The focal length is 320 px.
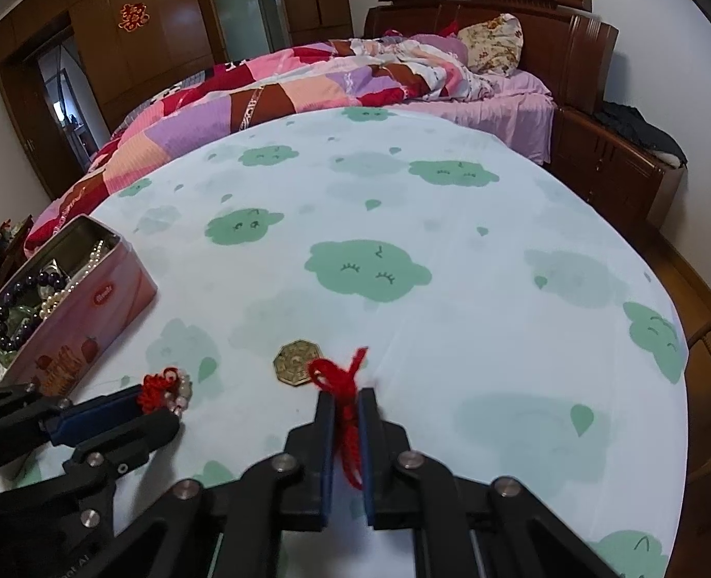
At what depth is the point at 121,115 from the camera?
2.109 metres

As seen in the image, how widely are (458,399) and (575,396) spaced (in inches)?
2.12

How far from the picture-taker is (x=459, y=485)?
2.67 inches

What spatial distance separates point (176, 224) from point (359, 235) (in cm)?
16.9

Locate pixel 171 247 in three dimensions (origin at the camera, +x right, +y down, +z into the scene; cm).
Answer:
(-14.6, -3.6, 22.1)

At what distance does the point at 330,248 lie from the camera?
19.0 cm

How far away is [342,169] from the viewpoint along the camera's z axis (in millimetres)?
257

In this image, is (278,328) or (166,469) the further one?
(278,328)

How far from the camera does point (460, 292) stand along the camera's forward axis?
0.155 meters

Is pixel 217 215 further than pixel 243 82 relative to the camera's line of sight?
No

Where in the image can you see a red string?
(345, 380)

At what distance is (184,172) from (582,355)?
1.326 feet

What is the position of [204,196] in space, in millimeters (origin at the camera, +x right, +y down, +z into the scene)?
(-142, -92, 269)

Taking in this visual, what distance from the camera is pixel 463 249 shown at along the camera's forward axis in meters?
0.175

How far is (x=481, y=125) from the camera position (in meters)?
0.915

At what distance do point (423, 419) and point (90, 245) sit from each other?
335 mm

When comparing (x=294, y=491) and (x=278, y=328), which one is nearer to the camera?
(x=294, y=491)

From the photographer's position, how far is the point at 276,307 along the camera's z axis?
164mm
